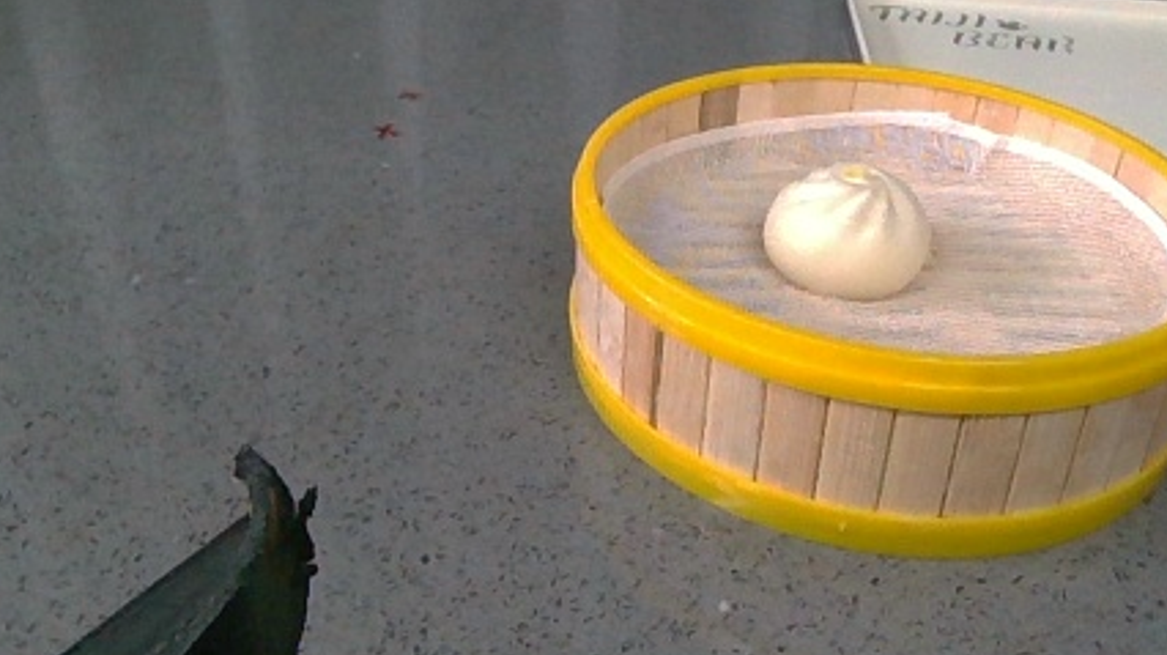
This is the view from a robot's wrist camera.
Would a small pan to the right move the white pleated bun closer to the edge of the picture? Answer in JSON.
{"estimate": "no"}

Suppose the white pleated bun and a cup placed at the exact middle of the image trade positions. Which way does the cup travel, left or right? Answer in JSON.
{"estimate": "right"}

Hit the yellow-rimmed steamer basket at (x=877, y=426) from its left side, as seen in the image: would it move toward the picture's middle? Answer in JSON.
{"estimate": "no"}

